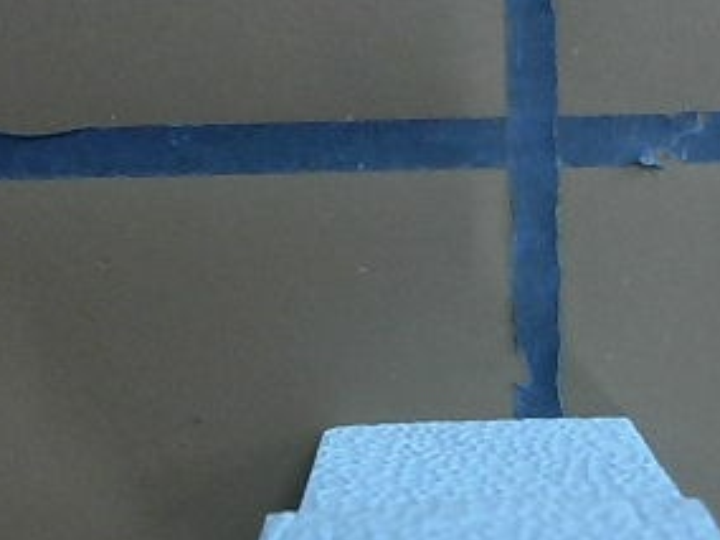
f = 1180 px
3D dist the spot at (125, 356) to the spot at (688, 308)	11.0 cm.
camera depth of the blue tape cross seen at (536, 145)	22.5 cm.
depth of the spot at (559, 277)	22.9 cm.
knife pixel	Knife not visible.
